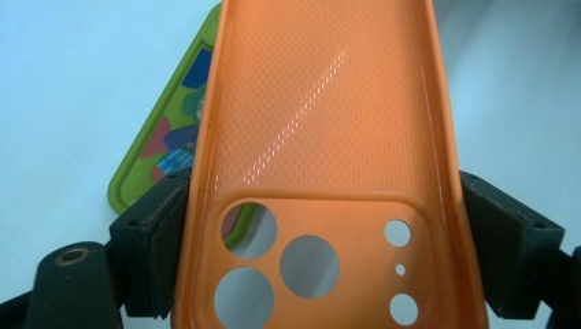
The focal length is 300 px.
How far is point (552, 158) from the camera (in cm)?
17.4
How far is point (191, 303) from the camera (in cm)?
7.1
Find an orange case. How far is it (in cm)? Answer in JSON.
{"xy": [325, 141], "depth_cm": 9.0}
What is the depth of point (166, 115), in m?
0.169
